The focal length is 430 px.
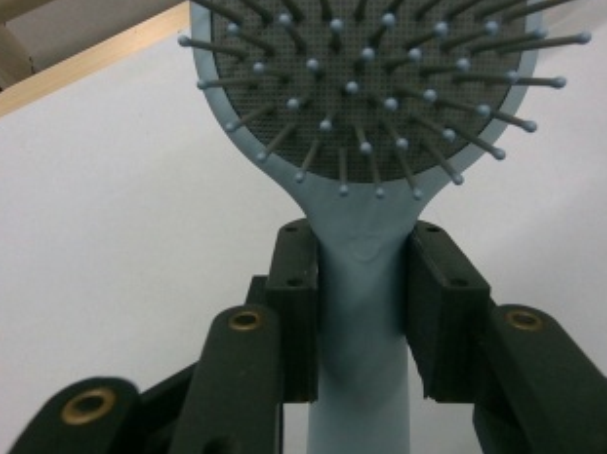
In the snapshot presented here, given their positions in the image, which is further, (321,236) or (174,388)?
(321,236)

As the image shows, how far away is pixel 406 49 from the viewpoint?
0.075m

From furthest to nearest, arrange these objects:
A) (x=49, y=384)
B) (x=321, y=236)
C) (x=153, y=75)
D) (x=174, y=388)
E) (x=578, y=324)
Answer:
(x=153, y=75), (x=49, y=384), (x=578, y=324), (x=321, y=236), (x=174, y=388)

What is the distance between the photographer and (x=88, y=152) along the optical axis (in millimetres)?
320

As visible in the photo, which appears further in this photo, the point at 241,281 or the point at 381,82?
the point at 241,281

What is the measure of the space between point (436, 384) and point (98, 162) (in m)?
0.299

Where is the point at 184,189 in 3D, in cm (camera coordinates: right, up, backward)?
(-7.5, 2.4, -27.2)

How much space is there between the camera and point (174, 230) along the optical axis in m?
0.254

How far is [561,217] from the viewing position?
0.202 meters

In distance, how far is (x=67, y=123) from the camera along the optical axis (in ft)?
1.144

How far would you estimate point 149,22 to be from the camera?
45.9cm

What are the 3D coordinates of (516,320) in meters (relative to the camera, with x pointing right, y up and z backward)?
(0.036, -0.016, -0.069)

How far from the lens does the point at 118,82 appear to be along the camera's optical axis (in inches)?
14.40

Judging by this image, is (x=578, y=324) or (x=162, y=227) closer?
(x=578, y=324)

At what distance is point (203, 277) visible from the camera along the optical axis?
0.231 m

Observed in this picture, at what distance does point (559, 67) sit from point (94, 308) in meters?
0.313

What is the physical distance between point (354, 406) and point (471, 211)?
0.151 metres

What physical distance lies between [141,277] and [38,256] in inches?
3.23

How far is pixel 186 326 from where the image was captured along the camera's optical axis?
0.709 feet

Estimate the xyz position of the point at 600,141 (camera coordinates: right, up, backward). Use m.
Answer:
(0.162, 0.047, -0.221)

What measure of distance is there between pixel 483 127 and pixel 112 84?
36.3 centimetres

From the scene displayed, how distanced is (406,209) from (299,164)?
0.023 m

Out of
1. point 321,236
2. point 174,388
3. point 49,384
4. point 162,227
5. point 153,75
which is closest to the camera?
point 174,388
